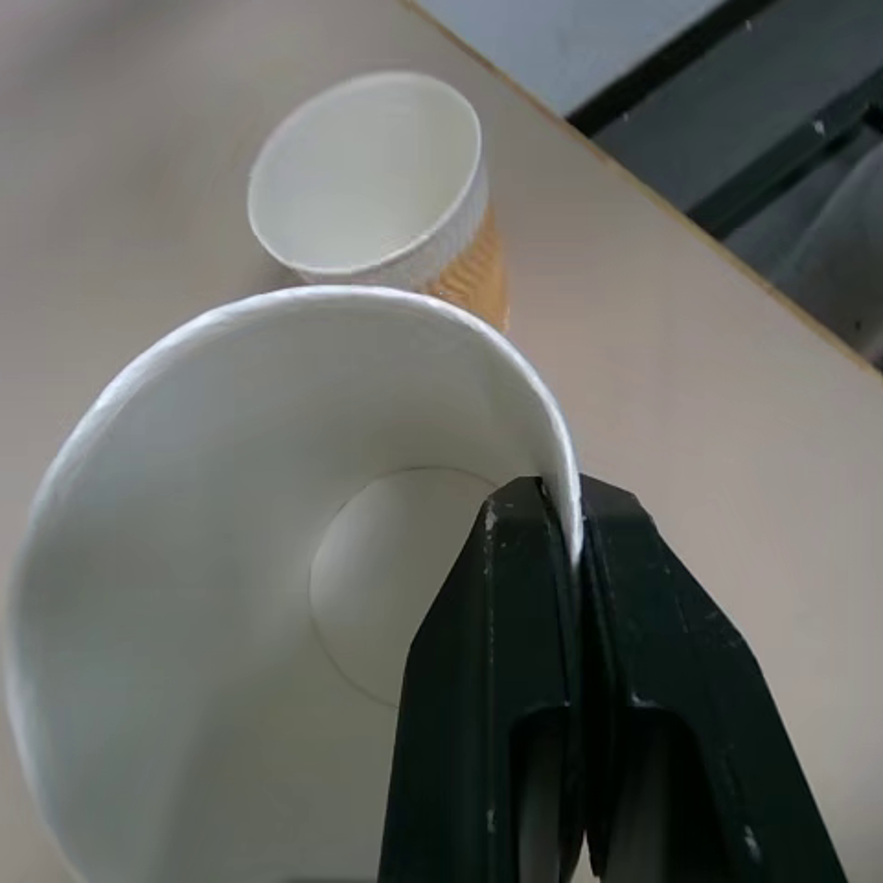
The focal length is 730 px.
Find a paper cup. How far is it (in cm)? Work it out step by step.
Position in the image: (368, 192)
Opposite edges: (262, 152), (491, 208)
Span in the image = sqrt((491 - 262)^2 + (208 - 152)^2) = 236 px
True span ≈ 7.3 cm
Depth = focal length * true span / span in the image = 730 * 7.3 / 236 = 22.6 cm
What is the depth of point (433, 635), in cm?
6.6
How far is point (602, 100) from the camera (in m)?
1.036
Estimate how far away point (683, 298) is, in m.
0.262
